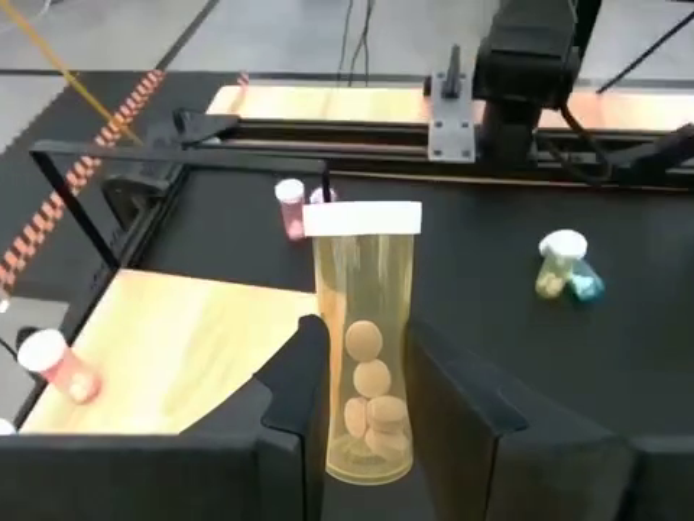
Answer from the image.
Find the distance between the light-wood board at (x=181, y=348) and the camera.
34.8 centimeters.

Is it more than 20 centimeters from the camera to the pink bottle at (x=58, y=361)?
Yes.

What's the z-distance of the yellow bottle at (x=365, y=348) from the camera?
10.4 centimeters.

